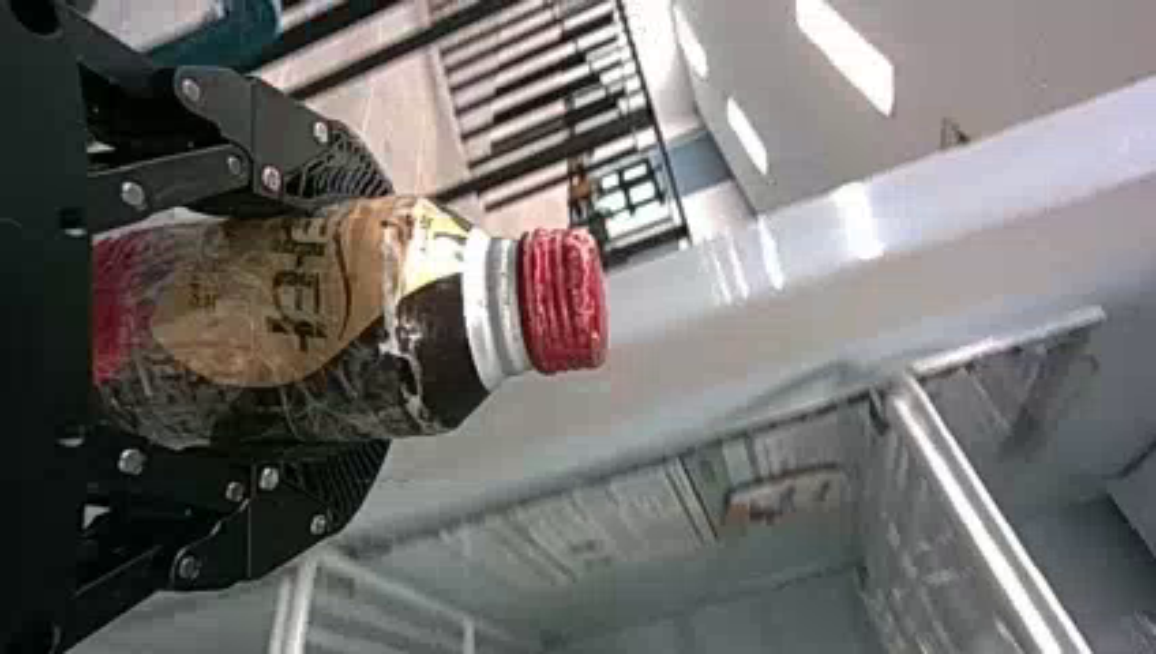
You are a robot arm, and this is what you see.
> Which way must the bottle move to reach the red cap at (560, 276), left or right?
right
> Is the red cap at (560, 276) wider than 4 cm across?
no
